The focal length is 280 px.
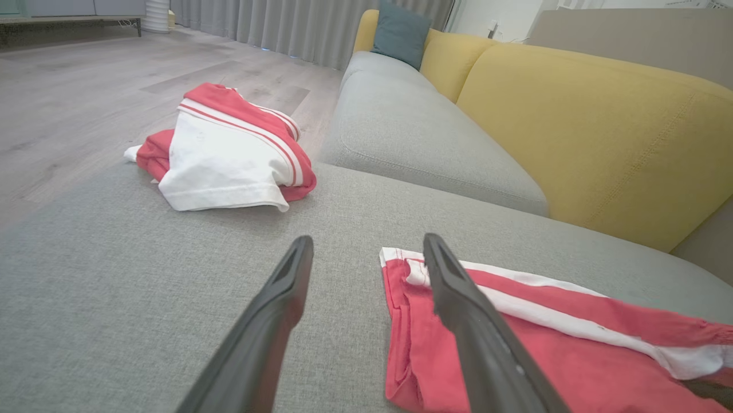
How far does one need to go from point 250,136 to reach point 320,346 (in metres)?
0.205

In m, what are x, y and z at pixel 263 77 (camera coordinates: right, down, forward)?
(-0.789, -1.084, 2.125)

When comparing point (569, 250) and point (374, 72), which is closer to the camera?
point (569, 250)

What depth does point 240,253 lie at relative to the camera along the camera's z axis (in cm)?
22.8

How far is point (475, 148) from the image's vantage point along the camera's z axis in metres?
0.732

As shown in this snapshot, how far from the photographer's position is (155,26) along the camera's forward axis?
2.396 metres

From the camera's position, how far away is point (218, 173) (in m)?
0.245

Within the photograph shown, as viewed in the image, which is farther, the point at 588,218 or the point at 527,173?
the point at 527,173

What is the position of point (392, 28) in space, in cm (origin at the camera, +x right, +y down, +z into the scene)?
(22.0, -161.1, 233.1)

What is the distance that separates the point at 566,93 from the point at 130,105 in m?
1.662

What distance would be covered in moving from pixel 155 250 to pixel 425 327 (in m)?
0.210

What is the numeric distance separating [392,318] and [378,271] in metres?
0.053

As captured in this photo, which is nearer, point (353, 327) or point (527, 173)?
point (353, 327)

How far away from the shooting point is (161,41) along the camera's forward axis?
2.250m

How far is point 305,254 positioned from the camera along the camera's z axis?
0.095 metres

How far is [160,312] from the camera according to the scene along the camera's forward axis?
176 mm

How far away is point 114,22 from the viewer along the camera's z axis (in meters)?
2.242

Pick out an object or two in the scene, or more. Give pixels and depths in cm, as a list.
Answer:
- teal pillow (401, 34): 234.9 cm
- wooden floor (86, 74): 133.0 cm
- yellow backrest (573, 132): 70.9 cm
